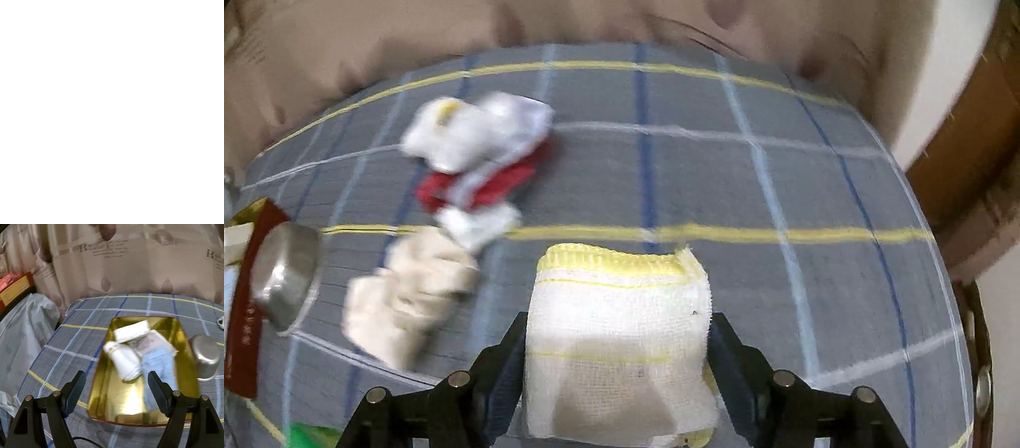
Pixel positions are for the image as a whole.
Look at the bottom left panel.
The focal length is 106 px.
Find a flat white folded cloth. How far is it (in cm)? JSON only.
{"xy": [132, 330], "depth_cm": 20.0}
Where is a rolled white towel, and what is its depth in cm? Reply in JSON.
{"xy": [125, 360], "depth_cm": 18.3}
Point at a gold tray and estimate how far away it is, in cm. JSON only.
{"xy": [128, 401], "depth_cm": 17.2}
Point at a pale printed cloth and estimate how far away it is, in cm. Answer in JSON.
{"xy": [152, 343], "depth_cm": 23.3}
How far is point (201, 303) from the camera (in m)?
0.326
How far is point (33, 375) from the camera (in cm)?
23.4
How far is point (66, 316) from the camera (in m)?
0.422
